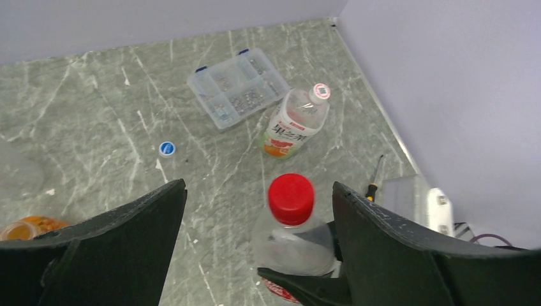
Input: Tell me if point [466, 72] is beyond 20 inches from the camera. (yes/no)
Output: Yes
Input: If I'm looking through this camera, how far away is point [27, 76]? Answer in a sentence.
Output: The range from the camera to point [27, 76] is 20.4 inches.
Input: What distance separates point [342, 60] from the camera? Answer in a sentence.
Output: Point [342, 60] sits 31.6 inches from the camera.
Input: Which sits closer to the camera, point [155, 206] or point [310, 243], in this frame? Answer in a sentence.
Output: Between point [155, 206] and point [310, 243], the one that comes first in depth is point [155, 206].
Input: Give an estimate of the distance between point [155, 206] and point [498, 225]. Answer in a sentence.
Output: A straight line from point [155, 206] to point [498, 225] would be 32.9 inches long.
Input: Give me the range from the camera to point [384, 81]. Answer in a sentence.
Output: Point [384, 81] lies at roughly 31.8 inches from the camera.
Input: camera to point [498, 225] distance pls
Answer in a sentence.
Output: Point [498, 225] lies at roughly 26.2 inches from the camera.
